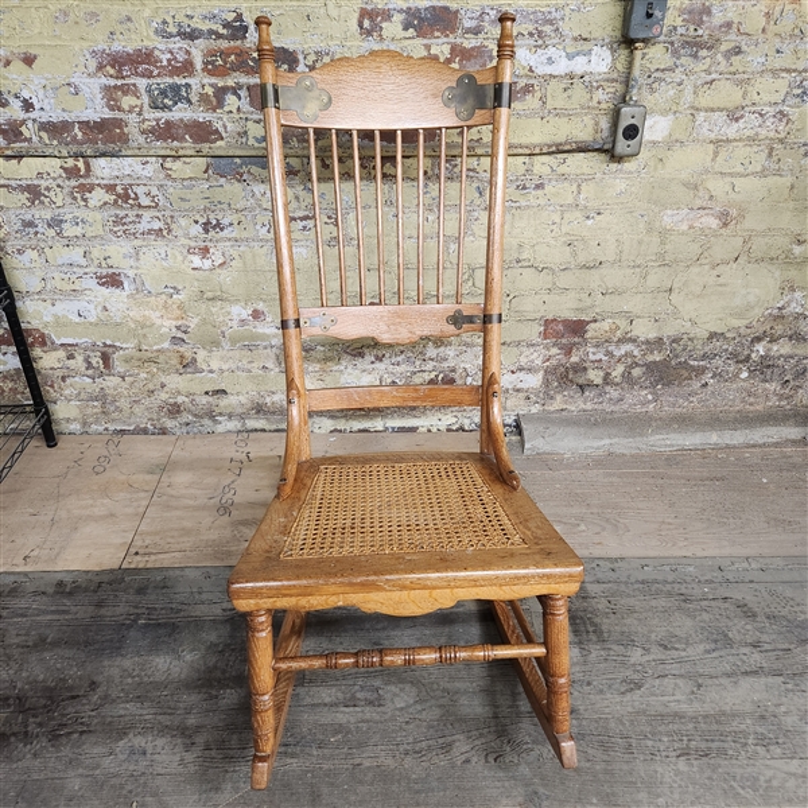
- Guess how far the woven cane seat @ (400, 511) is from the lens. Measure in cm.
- Approximately 102 cm.
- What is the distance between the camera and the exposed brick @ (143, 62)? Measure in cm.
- Approximately 140 cm.
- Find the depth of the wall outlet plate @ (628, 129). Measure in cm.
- Approximately 145 cm.
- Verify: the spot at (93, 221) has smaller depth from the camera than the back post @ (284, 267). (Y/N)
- N.
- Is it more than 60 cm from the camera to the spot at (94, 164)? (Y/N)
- Y.
